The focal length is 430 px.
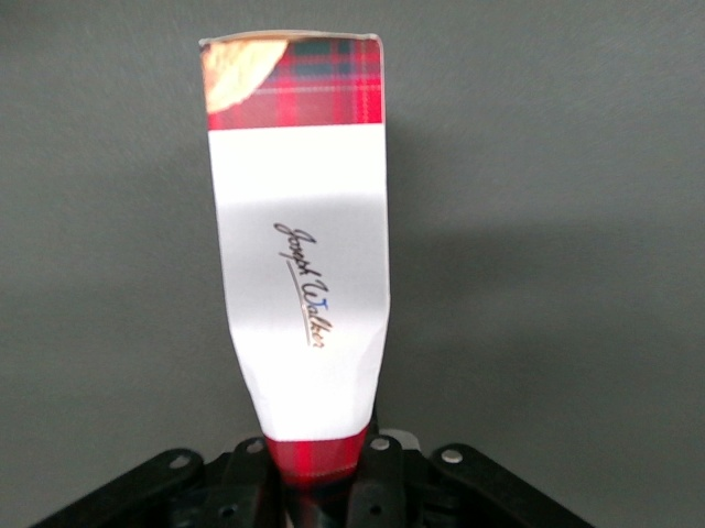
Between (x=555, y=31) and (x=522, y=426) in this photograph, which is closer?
(x=555, y=31)

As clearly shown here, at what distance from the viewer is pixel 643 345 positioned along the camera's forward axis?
0.668ft

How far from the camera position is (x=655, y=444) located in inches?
8.41

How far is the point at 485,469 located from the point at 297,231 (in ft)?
0.241

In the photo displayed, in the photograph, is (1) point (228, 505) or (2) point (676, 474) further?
(2) point (676, 474)

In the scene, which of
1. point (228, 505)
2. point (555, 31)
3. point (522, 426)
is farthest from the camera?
point (522, 426)

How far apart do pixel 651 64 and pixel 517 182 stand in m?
0.071

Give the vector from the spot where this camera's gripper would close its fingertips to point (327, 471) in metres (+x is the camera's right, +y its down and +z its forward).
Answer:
(0.005, 0.003, -0.047)

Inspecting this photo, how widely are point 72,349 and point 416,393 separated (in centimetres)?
16.7

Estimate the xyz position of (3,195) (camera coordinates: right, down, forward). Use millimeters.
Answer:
(-156, -33, 188)

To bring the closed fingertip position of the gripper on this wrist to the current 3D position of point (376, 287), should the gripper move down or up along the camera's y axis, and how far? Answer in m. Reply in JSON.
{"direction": "up", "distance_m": 0.048}

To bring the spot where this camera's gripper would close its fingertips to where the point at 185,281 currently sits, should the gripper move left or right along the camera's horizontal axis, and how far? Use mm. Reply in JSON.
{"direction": "left", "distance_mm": 66}

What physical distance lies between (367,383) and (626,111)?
0.537 feet

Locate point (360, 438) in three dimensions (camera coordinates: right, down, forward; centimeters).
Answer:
(0.1, 4.7, 11.8)

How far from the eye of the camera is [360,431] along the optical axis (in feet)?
0.387

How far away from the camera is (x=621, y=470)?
0.710ft

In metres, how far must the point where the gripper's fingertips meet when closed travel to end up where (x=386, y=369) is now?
0.050

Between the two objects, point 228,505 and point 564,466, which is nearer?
point 228,505

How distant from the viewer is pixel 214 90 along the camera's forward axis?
9.7 centimetres

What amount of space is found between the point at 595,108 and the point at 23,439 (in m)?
0.310

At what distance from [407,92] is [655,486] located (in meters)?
0.231

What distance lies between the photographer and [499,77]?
179mm

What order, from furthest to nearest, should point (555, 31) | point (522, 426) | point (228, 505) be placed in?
point (522, 426)
point (555, 31)
point (228, 505)

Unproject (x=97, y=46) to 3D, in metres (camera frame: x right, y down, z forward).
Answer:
(-0.107, -0.092, 0.176)

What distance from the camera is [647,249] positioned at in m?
0.194

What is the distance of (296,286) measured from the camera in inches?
4.22

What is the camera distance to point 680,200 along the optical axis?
189mm
